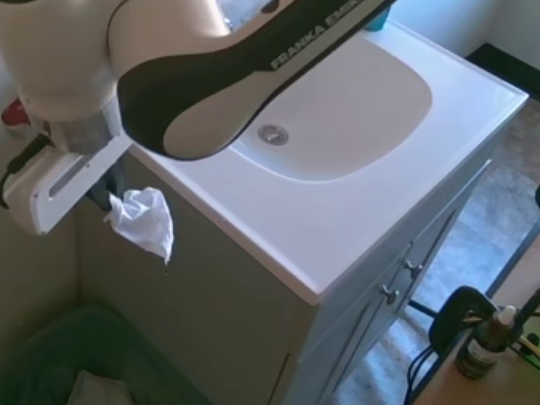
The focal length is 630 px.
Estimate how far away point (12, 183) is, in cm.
54.7
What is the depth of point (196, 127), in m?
0.440
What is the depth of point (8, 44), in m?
0.464
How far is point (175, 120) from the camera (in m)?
0.434
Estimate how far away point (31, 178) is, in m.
0.552
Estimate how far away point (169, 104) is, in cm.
42.8
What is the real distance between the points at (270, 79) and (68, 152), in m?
0.224
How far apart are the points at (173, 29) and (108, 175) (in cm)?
26.1
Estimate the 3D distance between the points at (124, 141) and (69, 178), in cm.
7.7
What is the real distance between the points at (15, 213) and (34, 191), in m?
0.041
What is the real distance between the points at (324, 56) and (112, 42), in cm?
16.3
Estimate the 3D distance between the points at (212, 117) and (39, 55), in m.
0.139
